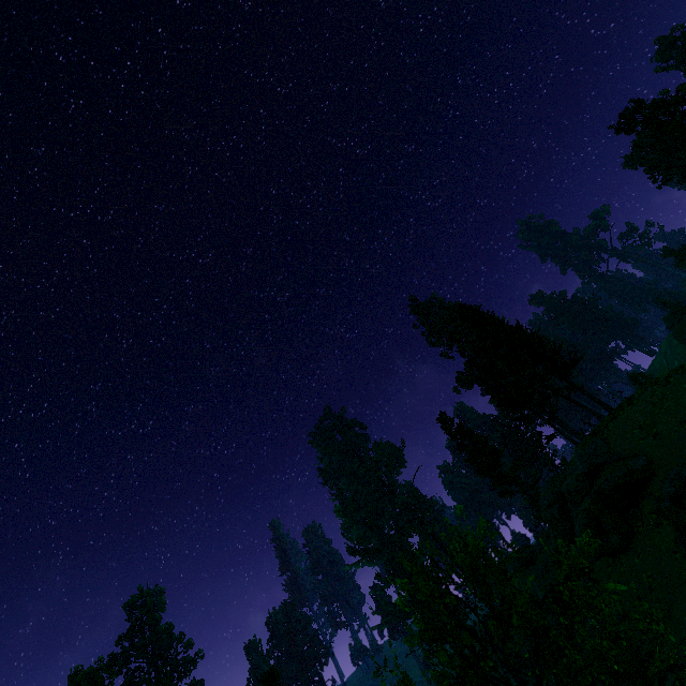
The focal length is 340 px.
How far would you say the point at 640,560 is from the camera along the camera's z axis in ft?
63.2

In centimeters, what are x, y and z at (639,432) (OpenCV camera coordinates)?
(1796, 542, 2078)

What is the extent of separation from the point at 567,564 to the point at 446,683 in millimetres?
3627

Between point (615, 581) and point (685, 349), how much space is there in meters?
57.4

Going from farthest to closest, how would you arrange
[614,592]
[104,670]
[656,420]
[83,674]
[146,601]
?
[146,601]
[104,670]
[83,674]
[614,592]
[656,420]

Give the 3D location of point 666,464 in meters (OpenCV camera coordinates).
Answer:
(17.52, 6.59, 18.59)

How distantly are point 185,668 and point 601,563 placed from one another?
3357 inches

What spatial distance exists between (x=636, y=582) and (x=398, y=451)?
54564 millimetres

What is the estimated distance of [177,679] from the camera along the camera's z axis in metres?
68.1

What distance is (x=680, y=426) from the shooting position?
1870 centimetres

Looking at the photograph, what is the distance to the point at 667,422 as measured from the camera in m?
19.4

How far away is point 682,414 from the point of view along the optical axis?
1892 centimetres

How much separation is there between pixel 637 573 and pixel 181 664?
88.3 metres

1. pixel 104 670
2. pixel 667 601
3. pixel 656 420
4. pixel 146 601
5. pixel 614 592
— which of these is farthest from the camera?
pixel 146 601

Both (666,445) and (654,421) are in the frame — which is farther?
(654,421)

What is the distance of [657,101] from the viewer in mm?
37438

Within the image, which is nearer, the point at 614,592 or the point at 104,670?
the point at 614,592

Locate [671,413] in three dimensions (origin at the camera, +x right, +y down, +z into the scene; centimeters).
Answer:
(1868, 399, 1950)

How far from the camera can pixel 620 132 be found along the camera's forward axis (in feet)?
136

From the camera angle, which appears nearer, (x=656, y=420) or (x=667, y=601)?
(x=667, y=601)

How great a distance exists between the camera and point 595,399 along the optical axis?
2745 cm

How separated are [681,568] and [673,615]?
2.30 m

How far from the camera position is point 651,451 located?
19594 mm
